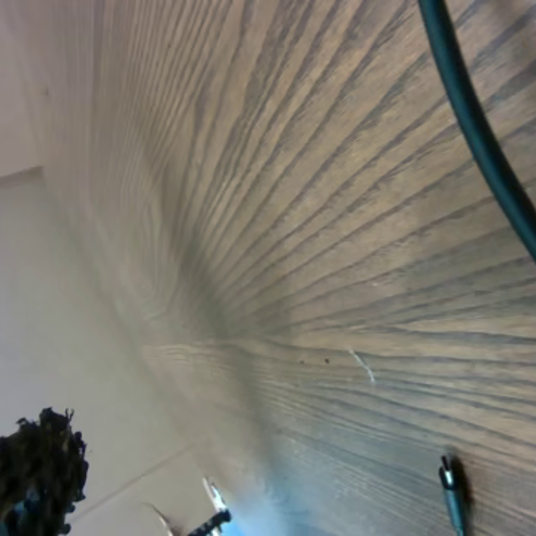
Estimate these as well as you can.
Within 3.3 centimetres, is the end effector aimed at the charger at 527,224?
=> Nope
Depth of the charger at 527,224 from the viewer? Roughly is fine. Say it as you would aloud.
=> Eight centimetres
